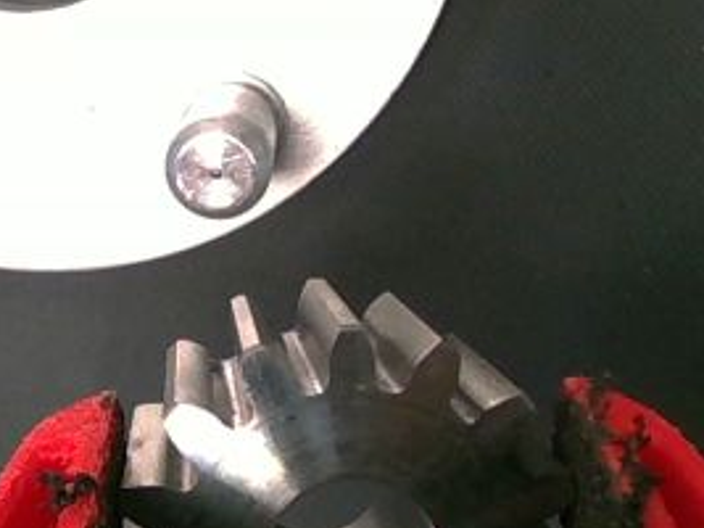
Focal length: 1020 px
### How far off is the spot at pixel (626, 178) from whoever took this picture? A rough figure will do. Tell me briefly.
170mm.

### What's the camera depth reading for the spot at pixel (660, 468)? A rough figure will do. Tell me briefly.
That's 84mm.

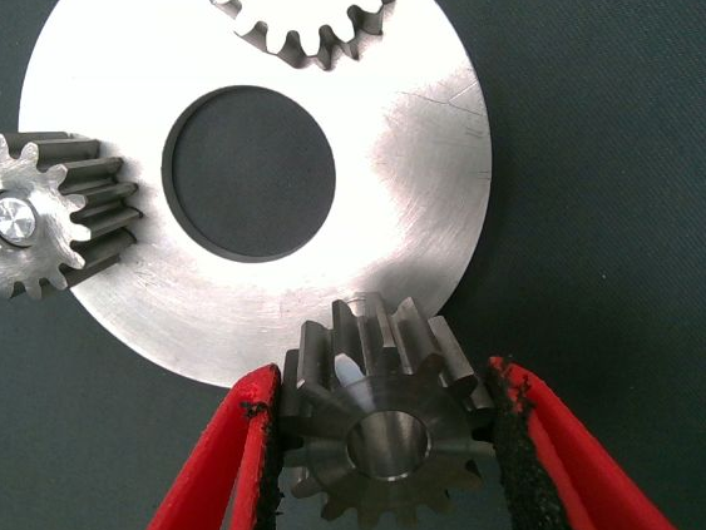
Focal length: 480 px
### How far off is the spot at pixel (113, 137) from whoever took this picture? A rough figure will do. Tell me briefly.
135mm.

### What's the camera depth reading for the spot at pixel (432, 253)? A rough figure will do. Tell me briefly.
That's 142mm.

